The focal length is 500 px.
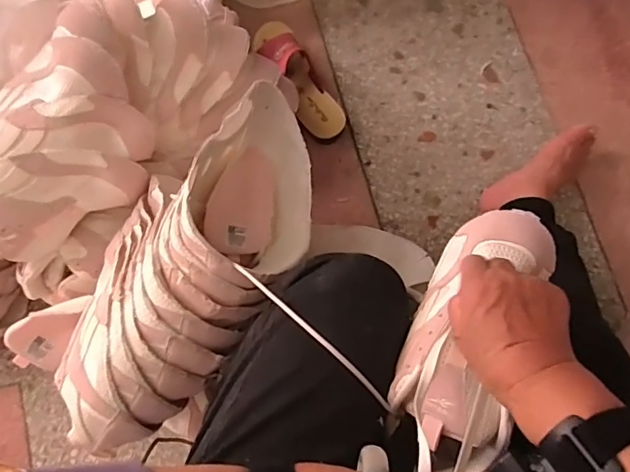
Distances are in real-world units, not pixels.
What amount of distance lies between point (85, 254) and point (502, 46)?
74.3 cm

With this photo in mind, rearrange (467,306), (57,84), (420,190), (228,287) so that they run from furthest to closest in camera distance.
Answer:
(420,190)
(57,84)
(228,287)
(467,306)

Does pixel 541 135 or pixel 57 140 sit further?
pixel 541 135

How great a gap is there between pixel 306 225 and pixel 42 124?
0.314 metres

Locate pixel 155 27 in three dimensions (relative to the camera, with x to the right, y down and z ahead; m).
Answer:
(-0.188, -0.246, 0.580)

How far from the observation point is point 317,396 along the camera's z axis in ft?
1.267

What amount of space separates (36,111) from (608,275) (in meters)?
0.835

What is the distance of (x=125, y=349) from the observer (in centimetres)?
50.3

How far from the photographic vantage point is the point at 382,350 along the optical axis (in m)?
0.434

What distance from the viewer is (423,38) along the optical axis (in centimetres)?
85.0

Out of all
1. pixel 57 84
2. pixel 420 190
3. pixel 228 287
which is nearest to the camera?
pixel 228 287

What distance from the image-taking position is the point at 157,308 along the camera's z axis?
19.87 inches

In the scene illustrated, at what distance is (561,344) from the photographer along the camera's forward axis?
1.075 feet

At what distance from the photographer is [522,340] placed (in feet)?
1.045

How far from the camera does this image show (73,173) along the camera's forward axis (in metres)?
0.571

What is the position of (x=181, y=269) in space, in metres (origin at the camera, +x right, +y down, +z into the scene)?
(-0.136, 0.034, 0.504)

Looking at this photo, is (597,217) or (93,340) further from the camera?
(597,217)

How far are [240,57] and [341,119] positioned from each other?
0.227 meters

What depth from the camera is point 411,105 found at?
83.3 cm

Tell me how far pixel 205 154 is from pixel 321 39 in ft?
1.466

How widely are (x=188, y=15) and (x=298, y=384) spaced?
17.45 inches

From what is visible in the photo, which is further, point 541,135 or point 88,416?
point 541,135

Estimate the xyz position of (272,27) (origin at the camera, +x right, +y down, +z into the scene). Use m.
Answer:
(-0.073, -0.353, 0.833)
